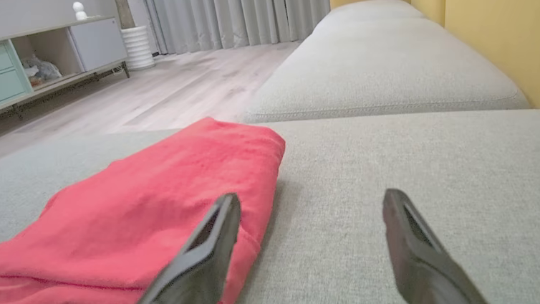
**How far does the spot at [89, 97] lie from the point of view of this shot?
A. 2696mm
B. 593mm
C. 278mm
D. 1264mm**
A.

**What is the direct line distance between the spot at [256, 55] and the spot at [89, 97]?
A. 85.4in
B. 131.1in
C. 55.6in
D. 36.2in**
C.

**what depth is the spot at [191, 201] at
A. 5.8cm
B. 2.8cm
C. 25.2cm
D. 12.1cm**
C.

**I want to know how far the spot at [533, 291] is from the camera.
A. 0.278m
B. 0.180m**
B.

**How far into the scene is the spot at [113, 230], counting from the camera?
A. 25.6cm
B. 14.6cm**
A.

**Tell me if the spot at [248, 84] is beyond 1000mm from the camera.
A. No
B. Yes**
B.

